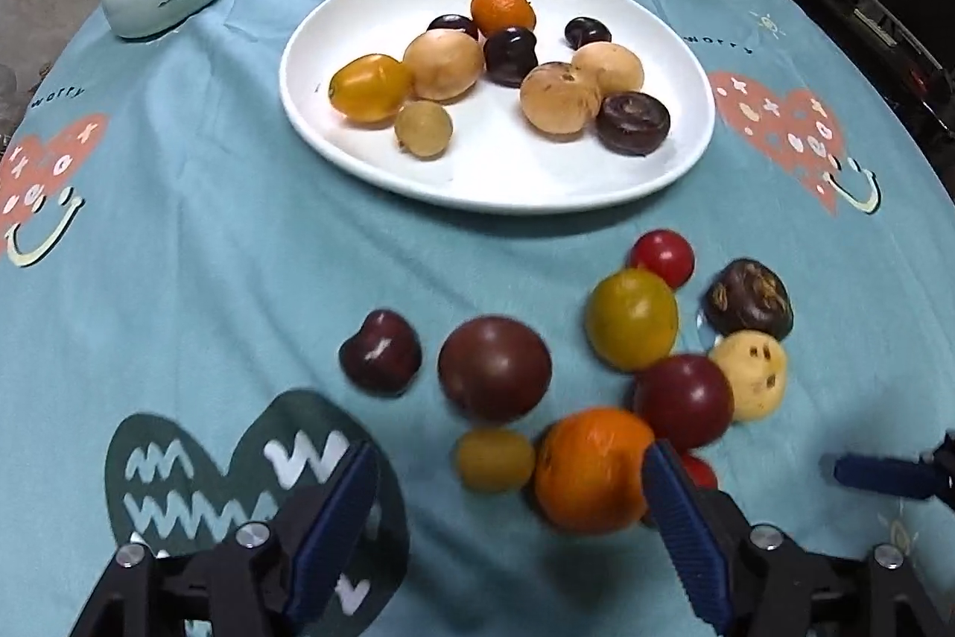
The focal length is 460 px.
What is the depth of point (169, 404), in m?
0.154
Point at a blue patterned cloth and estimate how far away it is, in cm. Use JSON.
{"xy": [209, 269], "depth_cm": 17.9}
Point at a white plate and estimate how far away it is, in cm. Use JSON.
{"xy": [494, 180], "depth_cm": 21.5}
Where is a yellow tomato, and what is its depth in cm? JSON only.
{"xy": [632, 319], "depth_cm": 16.8}
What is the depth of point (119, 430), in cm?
14.4
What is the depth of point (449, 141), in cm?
22.2
